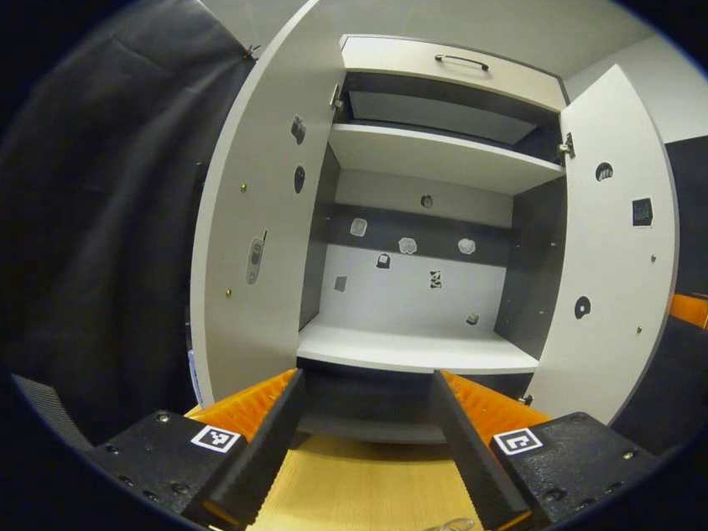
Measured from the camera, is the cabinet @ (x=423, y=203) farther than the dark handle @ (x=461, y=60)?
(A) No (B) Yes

B

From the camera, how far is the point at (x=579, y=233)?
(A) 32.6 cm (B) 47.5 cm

A

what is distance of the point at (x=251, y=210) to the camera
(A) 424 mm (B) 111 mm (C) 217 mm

C

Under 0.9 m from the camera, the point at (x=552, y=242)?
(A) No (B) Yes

B

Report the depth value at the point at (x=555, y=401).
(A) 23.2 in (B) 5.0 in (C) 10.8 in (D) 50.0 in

C

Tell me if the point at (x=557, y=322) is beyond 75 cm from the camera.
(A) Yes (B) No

B

